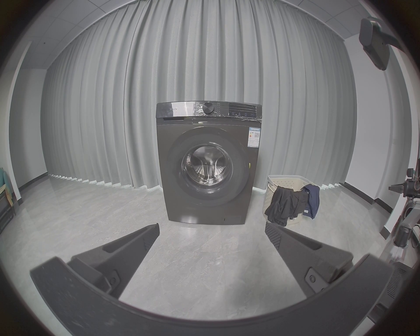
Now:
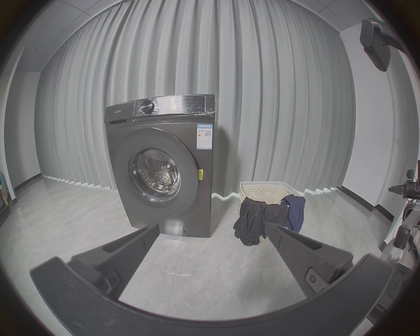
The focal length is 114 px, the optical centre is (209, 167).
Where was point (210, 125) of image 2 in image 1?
[259, 129]
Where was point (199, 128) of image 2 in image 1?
[250, 130]
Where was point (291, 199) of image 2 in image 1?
[310, 187]
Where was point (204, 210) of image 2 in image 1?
[246, 198]
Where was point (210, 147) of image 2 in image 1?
[257, 146]
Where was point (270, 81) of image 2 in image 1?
[286, 89]
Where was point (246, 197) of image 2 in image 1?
[278, 186]
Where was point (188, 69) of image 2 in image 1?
[219, 74]
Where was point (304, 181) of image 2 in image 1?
[312, 177]
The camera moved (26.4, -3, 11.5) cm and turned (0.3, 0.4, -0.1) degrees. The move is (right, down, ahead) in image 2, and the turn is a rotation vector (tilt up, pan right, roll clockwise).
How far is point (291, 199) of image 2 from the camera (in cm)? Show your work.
Same point in image 1: (310, 187)
Lens distortion: too large to triangulate
Estimated depth ~ 54.5 cm
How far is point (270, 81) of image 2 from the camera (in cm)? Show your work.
Same point in image 1: (286, 89)
Lens distortion: too large to triangulate
Estimated depth ~ 84.1 cm
